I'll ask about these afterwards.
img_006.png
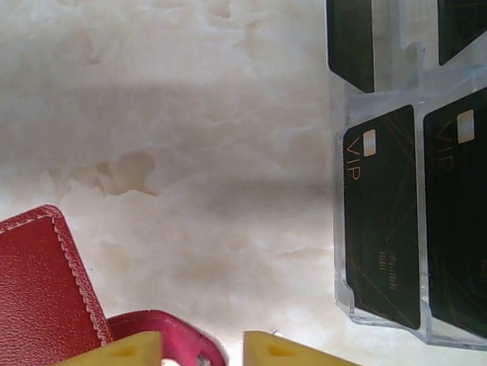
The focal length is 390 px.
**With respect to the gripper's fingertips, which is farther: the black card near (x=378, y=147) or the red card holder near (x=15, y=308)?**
the black card

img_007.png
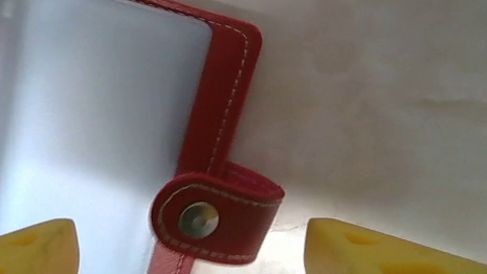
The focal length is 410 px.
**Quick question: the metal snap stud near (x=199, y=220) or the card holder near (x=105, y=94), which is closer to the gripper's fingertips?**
the metal snap stud

